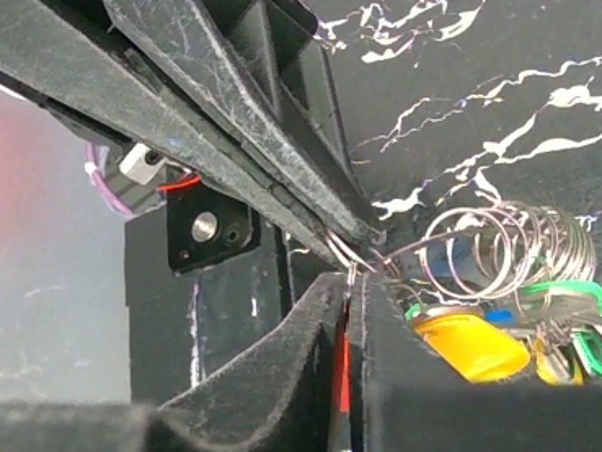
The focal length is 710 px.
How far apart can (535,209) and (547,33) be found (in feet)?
0.341

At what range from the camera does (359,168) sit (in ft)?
1.390

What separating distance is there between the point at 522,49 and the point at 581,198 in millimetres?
98

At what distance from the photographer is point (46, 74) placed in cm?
16.5

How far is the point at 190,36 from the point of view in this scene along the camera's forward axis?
0.158 metres

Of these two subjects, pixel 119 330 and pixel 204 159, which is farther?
pixel 119 330

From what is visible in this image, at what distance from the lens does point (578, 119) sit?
0.353 meters

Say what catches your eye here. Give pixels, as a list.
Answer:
- thin silvery wire ring (508, 253)
- keys (472, 345)

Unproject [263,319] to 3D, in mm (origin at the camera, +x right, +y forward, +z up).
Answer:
(-21, 433, -56)

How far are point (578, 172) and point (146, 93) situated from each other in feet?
0.829

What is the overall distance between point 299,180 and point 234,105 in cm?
2.2

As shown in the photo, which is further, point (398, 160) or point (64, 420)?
point (398, 160)

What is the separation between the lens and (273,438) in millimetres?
65

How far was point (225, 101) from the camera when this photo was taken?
0.521ft

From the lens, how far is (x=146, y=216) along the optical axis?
0.514 metres

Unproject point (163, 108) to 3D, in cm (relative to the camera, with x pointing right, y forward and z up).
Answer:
(-3.0, 16.3, 2.7)

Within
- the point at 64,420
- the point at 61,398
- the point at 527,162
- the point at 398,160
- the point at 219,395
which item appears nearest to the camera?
the point at 64,420

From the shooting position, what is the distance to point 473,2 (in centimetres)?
41.3
